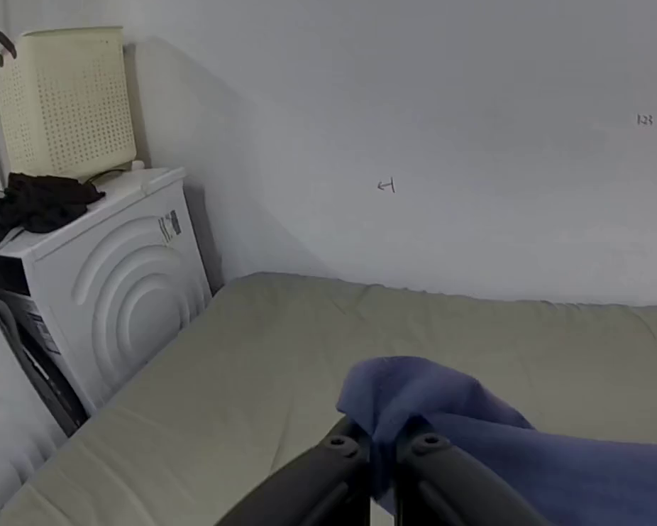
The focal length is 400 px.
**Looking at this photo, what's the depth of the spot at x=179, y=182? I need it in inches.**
About 45.1 in

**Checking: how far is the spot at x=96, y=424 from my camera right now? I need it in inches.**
About 28.3 in

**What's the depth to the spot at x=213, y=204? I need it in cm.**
About 131.2 cm

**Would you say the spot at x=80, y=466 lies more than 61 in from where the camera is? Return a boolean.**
False

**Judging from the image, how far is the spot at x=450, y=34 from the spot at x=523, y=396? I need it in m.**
About 0.791 m

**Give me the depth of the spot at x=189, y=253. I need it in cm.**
About 121.5 cm

